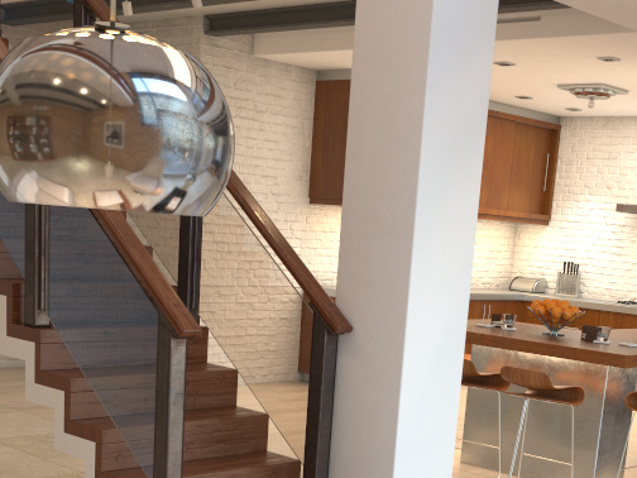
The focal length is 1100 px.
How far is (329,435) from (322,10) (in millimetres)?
4308

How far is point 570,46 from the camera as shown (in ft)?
26.5

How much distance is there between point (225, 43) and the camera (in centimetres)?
971

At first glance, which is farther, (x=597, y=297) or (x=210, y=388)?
(x=597, y=297)

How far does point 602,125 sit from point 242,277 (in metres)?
7.50

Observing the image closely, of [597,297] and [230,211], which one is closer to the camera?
[230,211]

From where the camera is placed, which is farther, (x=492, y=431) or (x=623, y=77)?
(x=623, y=77)

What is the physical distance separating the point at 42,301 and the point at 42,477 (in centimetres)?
135

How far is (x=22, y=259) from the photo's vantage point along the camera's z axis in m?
5.36

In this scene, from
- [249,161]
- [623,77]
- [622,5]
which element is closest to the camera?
[622,5]

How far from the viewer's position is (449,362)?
5163 mm

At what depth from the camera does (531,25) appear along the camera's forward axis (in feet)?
26.1

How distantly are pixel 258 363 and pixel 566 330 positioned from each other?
2.73 m

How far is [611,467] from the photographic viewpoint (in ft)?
21.9

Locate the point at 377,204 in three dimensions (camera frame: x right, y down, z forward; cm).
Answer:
(26, -15, 508)

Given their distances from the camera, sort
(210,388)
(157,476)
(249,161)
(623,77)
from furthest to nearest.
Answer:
(249,161) → (623,77) → (210,388) → (157,476)

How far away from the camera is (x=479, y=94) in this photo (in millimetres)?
5174

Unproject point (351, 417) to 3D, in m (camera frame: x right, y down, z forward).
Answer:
(0.15, 0.83, 5.13)

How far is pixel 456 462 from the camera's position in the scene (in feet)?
23.8

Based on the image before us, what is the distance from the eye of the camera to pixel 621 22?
6711 millimetres

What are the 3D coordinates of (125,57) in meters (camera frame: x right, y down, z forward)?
(-0.22, -0.20, 1.38)

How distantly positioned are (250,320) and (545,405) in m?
2.24

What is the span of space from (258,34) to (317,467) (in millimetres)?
5473
